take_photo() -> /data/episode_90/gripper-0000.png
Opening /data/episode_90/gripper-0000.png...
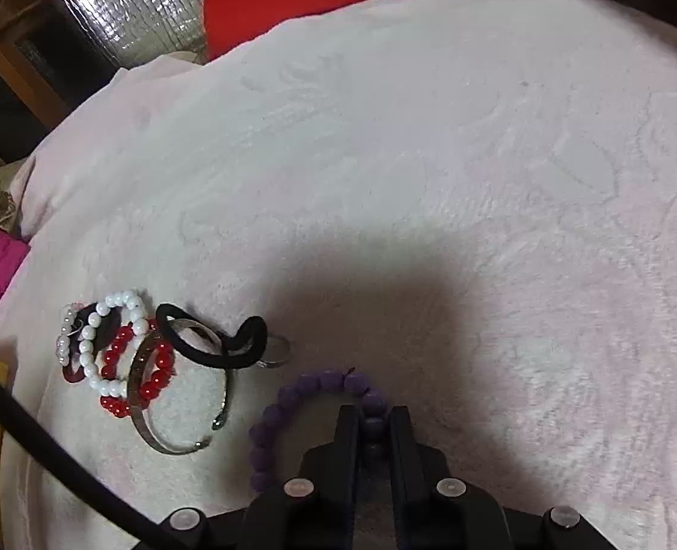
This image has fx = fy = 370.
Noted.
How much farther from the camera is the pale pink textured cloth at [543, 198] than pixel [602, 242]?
Roughly 2.2 cm.
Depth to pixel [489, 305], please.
Roughly 13.4 cm.
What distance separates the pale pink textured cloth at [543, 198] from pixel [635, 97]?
Roughly 13.6 cm.
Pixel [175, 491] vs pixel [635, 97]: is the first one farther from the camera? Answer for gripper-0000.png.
No.
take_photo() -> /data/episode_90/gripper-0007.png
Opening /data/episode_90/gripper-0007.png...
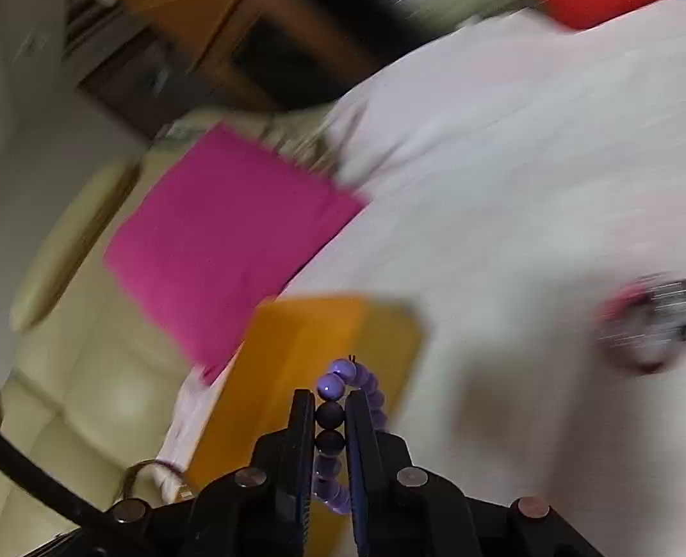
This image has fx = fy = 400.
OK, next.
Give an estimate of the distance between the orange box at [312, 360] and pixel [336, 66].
Roughly 77.9 cm.
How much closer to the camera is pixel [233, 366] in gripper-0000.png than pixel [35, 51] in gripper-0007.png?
220.7 cm.
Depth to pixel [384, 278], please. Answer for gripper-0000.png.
Roughly 15.7 cm.
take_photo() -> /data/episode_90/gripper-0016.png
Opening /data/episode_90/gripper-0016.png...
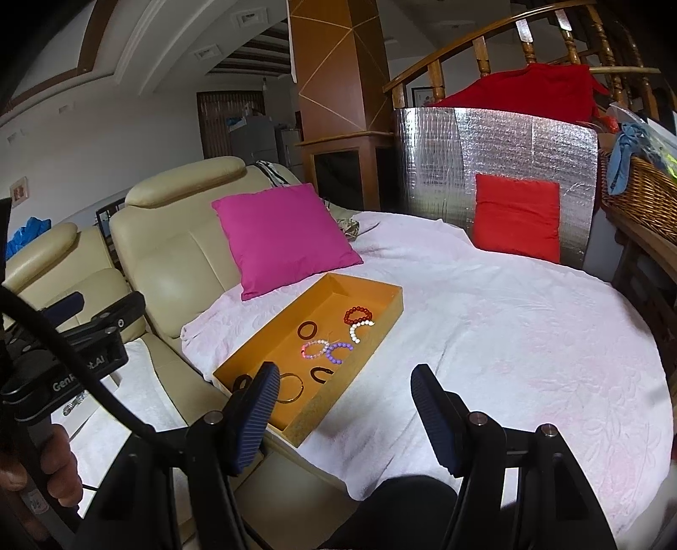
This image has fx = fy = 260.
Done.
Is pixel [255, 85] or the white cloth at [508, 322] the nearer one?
The white cloth at [508, 322].
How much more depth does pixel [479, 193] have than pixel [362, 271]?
Roughly 20.3 cm.
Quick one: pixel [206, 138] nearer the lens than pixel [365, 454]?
No.
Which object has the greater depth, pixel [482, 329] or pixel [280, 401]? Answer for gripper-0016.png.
Pixel [482, 329].
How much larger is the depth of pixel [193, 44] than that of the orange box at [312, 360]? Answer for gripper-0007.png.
Roughly 54.7 cm.
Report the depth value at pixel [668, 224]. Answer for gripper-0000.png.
Roughly 11.9 cm.
